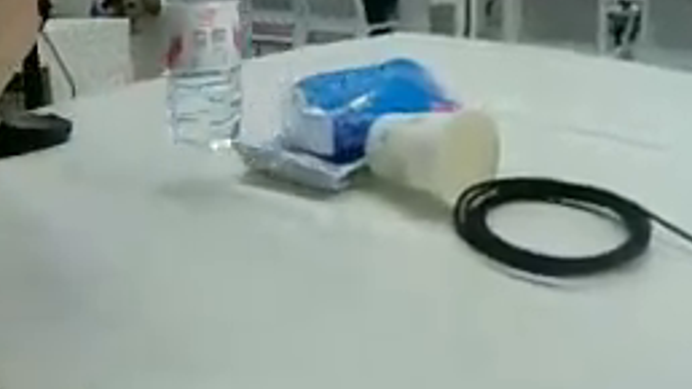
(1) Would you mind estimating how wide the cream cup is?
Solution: 0.064 metres
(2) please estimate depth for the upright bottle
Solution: 0.396 metres
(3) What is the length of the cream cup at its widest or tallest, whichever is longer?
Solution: 0.096 metres
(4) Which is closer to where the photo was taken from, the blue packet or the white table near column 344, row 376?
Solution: the white table
